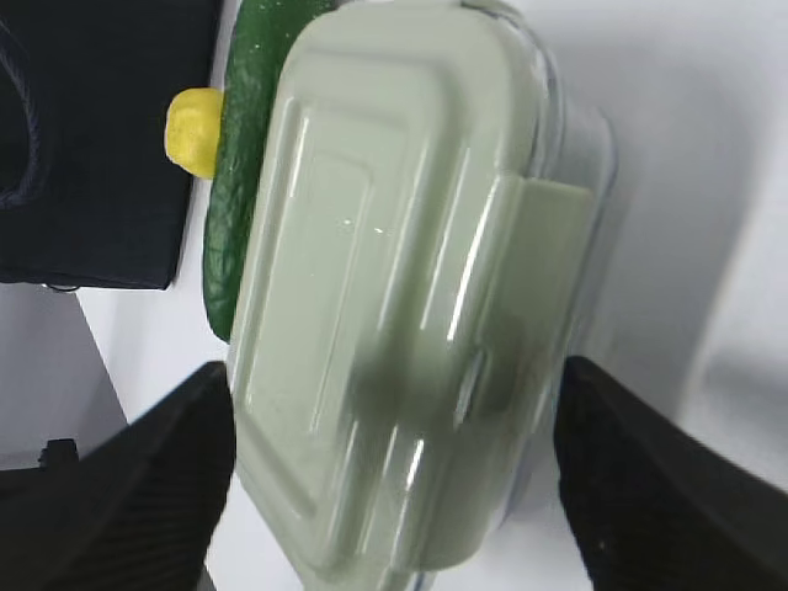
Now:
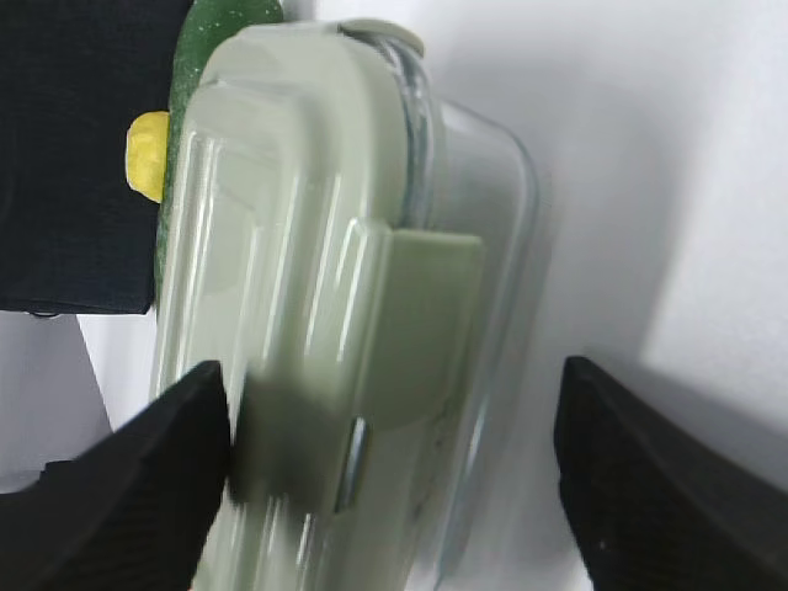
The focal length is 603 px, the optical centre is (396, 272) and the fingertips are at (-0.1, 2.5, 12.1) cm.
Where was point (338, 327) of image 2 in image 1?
[463, 275]
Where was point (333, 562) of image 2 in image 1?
[443, 481]
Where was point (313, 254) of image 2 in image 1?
[442, 205]
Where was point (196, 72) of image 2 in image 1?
[257, 48]
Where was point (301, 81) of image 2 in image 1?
[430, 50]
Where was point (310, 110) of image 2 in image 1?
[444, 75]
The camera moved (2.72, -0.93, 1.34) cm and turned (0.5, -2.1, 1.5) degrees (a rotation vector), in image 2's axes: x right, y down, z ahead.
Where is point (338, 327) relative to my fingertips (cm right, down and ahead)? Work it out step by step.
Same point in image 1: (463, 275)
Lens distortion: small
Without the rotation = (463, 275) rotated by (-0.5, 2.1, -1.5) degrees = (486, 278)
Disparity in x = 486 - 338 = 148 px
Pixels from centre = 486 - 396 = 90 px
Depth = (focal length * move right - pixels from centre * move ahead) / disparity = (603 * 2.72 - 90 * 1.34) / 148 = (1640.16 - 120.6) / 148 = 1519.56 / 148 = 10.3 cm
Right of the camera = (x - centre x) * depth / focal length = (338 - 396) * 10.3 / 603 = -1.0 cm
Down from the camera = (y - centre y) * depth / focal length = (327 - 272) * 10.3 / 603 = 0.9 cm
From the fingertips = (right, down, depth) - fingertips = (-1.0, 0.9, 10.3) - (-0.1, 2.5, 12.1) = (-0.9, -1.6, -1.8) cm
Between the fingers? no
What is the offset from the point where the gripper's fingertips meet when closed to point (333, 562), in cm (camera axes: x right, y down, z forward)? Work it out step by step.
Same point in image 1: (443, 481)
Lens distortion: small
Without the rotation = (443, 481) rotated by (-0.5, 2.1, -1.5) degrees = (471, 486)
Disparity in x = 471 - 333 = 138 px
Pixels from centre = 471 - 396 = 75 px
Depth = (focal length * move right - pixels from centre * move ahead) / disparity = (603 * 2.72 - 75 * 1.34) / 138 = (1640.16 - 100.5) / 138 = 1539.66 / 138 = 11.2 cm
Right of the camera = (x - centre x) * depth / focal length = (333 - 396) * 11.2 / 603 = -1.2 cm
Down from the camera = (y - centre y) * depth / focal length = (562 - 272) * 11.2 / 603 = 5.4 cm
From the fingertips = (right, down, depth) - fingertips = (-1.2, 5.4, 11.2) - (-0.1, 2.5, 12.1) = (-1.1, 2.9, -0.9) cm
Between the fingers? no
